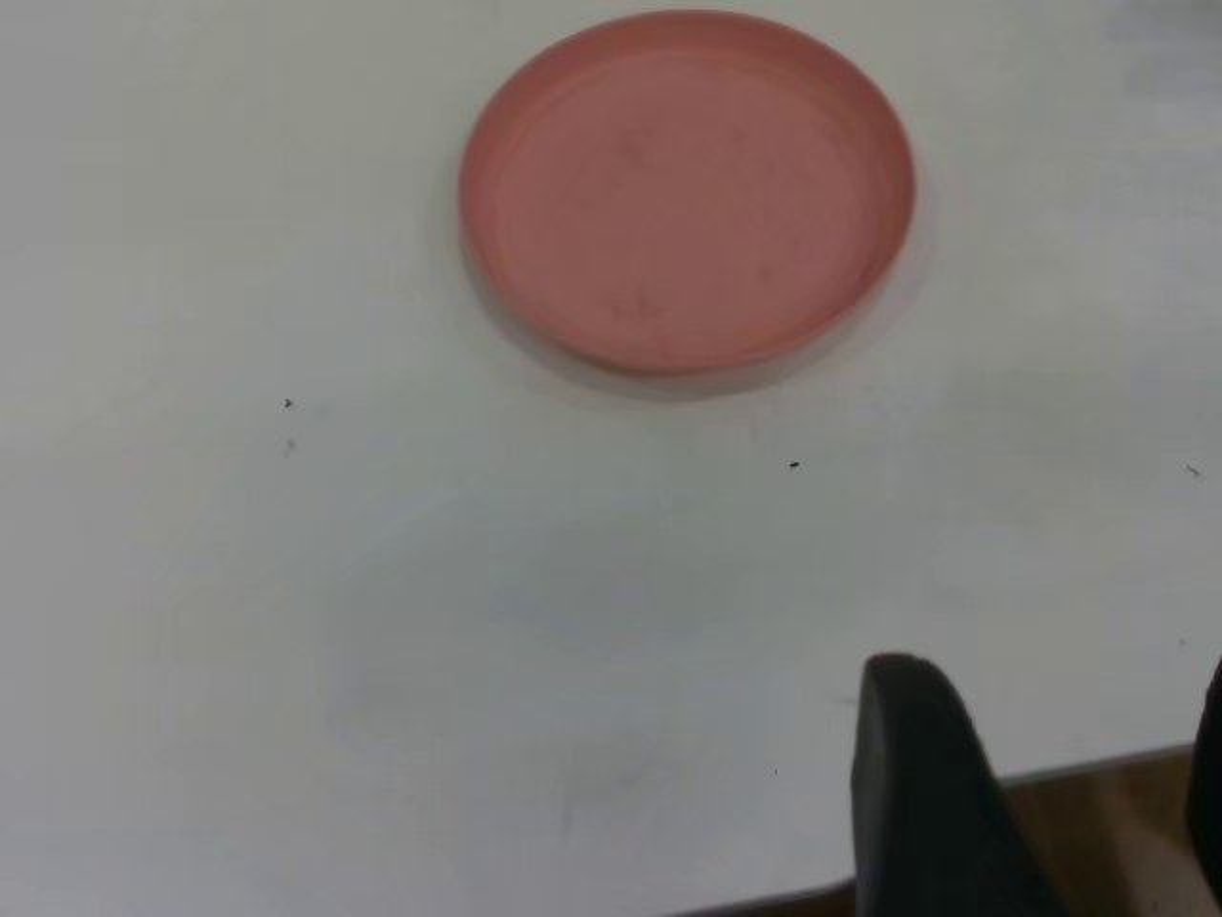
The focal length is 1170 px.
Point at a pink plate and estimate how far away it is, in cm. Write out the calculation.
Location: (690, 190)
Opposite edges: (461, 192), (913, 192)
Size in pixels = 913 − 461 = 452 px
Actual size ≈ 19.6 cm
Distance = focal length × actual size ÷ size in pixels = 1170 × 19.6 ÷ 452 = 50.7 cm
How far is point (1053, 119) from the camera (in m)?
0.536
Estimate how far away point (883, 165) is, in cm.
51.5
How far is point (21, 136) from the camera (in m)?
0.562
